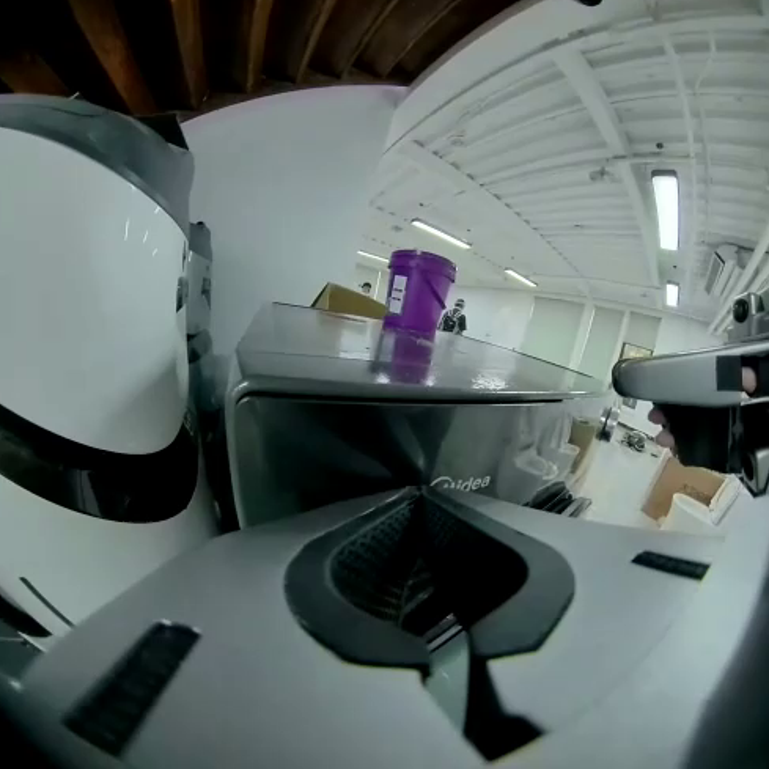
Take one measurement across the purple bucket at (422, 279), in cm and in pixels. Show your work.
Real size: about 12.9 cm
Edges: (389, 287), (445, 295)
Apparent size = sqrt((445 - 389)^2 + (295 - 287)^2) = 57 px
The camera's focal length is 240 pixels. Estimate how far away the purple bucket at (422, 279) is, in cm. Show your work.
Distance from the camera = focal length * real size / apparent size = 240 * 12.9 / 57 = 54.3 cm
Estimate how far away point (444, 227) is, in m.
3.738
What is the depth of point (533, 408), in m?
0.142
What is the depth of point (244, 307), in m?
1.108
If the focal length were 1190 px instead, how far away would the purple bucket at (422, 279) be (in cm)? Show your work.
Distance from the camera = focal length * real size / apparent size = 1190 * 12.9 / 57 = 269.3 cm
